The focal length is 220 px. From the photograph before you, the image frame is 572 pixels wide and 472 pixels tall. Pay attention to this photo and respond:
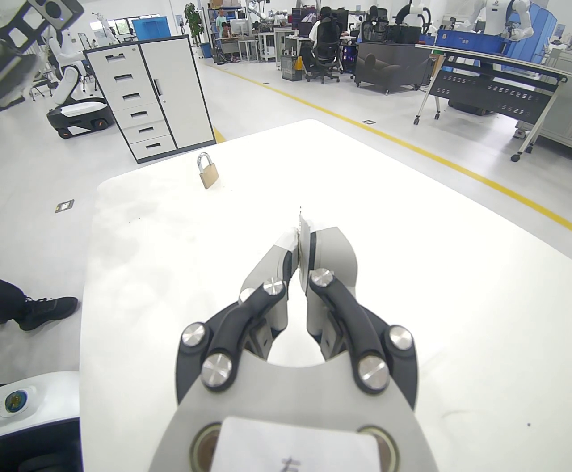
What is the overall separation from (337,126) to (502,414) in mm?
2797

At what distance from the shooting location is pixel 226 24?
483.0cm

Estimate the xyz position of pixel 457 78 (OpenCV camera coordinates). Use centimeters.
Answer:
(177.4, -155.2, 213.8)

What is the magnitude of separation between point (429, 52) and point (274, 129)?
15.897 feet

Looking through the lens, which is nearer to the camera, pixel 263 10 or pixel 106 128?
pixel 106 128

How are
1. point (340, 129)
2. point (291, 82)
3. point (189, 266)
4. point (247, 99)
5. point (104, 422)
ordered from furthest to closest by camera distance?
point (291, 82) > point (247, 99) > point (340, 129) > point (189, 266) > point (104, 422)

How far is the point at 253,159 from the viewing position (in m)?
0.500

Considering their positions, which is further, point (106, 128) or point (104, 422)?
point (106, 128)

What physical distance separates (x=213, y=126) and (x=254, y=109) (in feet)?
2.635

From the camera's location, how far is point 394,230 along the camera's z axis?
319mm

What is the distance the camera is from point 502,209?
1371 millimetres

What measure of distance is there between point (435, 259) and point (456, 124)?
3.171 metres

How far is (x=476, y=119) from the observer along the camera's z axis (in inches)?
105.48

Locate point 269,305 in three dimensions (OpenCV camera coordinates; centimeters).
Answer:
(-0.8, 3.1, 8.0)

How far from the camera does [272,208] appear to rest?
369 mm

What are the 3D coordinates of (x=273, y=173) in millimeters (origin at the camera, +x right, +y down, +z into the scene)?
(-33, -109, 451)

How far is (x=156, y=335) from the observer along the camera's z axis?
23.0cm

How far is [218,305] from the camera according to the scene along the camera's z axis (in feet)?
0.820

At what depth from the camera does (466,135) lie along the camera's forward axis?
2285 mm

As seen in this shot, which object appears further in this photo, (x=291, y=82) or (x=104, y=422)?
(x=291, y=82)

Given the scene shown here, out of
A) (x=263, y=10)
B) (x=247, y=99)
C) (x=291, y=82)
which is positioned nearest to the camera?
(x=247, y=99)

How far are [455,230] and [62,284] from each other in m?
1.769

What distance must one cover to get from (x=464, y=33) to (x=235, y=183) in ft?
9.205
